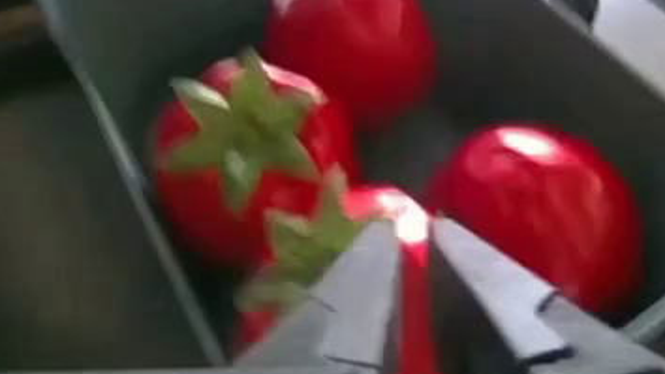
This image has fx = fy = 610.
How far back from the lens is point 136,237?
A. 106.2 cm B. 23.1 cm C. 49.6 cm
B
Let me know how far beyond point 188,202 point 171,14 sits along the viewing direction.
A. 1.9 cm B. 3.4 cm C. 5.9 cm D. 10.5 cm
C
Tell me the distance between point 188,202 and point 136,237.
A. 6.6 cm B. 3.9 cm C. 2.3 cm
A
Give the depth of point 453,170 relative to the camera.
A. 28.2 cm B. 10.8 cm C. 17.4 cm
C
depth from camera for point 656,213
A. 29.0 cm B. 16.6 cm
B
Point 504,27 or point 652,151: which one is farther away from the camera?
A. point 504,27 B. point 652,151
A
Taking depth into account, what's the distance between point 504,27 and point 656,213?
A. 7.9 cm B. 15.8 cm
A
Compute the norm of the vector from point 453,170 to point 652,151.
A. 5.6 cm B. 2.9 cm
A
